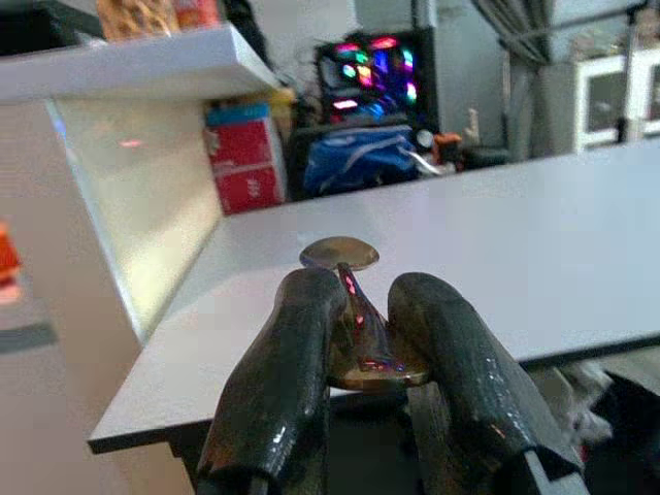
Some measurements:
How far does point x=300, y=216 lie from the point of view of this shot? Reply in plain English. Looks like 85.1cm.
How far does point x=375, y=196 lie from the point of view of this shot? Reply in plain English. Looks like 89.7cm.
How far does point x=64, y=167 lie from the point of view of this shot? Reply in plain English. Looks like 39.3cm.
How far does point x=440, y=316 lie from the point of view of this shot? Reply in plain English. Looks like 7.6cm.
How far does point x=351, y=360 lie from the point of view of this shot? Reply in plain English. Looks like 8.0cm.
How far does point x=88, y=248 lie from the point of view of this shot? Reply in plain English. Looks like 42.0cm.
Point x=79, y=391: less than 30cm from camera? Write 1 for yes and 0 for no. 0
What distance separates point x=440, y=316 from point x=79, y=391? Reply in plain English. 53.7cm
